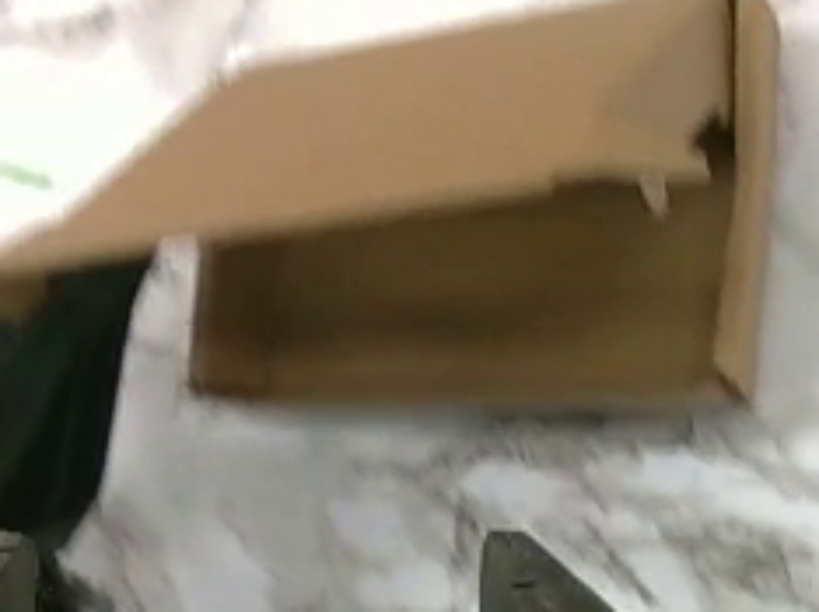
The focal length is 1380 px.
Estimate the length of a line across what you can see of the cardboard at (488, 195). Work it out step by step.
True size: about 14.1 cm
Edge pixels: (89, 195), (768, 195)
Size in the image = 768 - 89 = 679 px
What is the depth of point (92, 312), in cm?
29.6
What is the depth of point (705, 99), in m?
0.255
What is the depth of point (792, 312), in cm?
28.8
